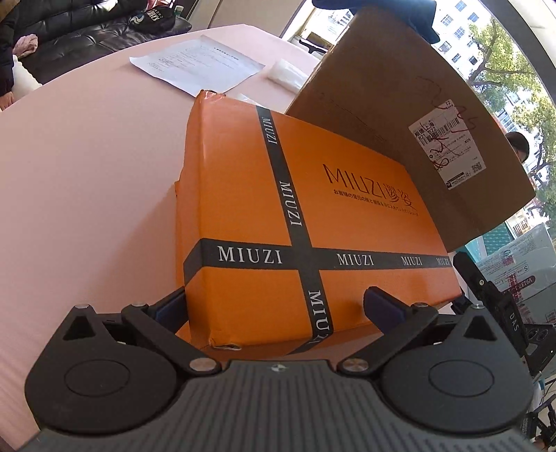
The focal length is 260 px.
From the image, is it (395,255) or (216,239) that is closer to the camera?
(216,239)

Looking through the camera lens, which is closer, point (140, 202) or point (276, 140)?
point (276, 140)

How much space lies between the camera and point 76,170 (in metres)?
0.25

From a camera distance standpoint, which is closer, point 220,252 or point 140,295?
point 220,252

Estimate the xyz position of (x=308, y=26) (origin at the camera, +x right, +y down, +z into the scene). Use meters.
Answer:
(0.223, -1.495, 1.504)

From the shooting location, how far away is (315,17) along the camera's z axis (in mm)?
1449

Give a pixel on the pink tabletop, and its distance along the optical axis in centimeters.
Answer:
(87, 181), 25.1 centimeters

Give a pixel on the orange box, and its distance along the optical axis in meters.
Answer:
(278, 216), 0.149 meters

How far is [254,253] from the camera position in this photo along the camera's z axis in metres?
0.13

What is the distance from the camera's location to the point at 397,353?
65mm

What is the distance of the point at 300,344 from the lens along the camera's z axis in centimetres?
12.5

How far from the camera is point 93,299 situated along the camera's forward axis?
0.662 ft

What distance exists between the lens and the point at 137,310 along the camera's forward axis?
0.283 ft

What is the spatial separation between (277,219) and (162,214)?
193 mm

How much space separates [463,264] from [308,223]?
0.19 metres

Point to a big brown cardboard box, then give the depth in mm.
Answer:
(392, 115), 304 mm

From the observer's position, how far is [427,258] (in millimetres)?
211

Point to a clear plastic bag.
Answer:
(288, 71)

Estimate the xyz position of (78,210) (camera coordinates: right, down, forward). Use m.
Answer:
(-0.227, -0.019, 0.232)

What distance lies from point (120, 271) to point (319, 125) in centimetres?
31.4

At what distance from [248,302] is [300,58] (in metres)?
0.92
